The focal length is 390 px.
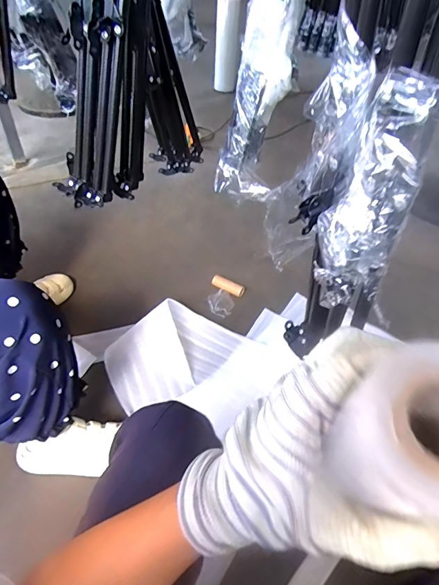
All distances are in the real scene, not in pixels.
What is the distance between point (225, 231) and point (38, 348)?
0.944m

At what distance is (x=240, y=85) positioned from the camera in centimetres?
58.0

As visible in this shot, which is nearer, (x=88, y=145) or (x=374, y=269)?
(x=374, y=269)

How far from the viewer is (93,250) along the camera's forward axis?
1.323 meters

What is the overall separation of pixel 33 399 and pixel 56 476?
1.184 feet

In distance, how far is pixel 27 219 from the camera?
5.143 ft

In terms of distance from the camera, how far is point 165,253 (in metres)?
1.371

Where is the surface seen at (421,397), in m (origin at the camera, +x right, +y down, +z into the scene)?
(0.065, 0.034, 0.125)

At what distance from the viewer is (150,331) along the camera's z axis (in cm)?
99.1

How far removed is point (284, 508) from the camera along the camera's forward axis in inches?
6.77

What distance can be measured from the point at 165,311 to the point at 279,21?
2.210ft

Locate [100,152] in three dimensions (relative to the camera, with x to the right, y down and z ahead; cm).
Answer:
(-12.1, -14.2, 39.7)

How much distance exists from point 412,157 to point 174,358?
864 mm

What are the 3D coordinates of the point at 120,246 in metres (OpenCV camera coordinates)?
(-0.342, -0.160, 1.355)

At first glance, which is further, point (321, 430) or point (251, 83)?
point (251, 83)

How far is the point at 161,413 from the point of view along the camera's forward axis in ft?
1.422

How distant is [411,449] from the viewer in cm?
11.9

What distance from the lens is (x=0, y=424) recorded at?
59.3 centimetres

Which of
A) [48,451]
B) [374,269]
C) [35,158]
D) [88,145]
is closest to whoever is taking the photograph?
[374,269]

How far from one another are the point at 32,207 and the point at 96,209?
0.382 m

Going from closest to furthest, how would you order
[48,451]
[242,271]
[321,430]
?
[321,430], [48,451], [242,271]

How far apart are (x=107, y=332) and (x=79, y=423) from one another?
0.305 m
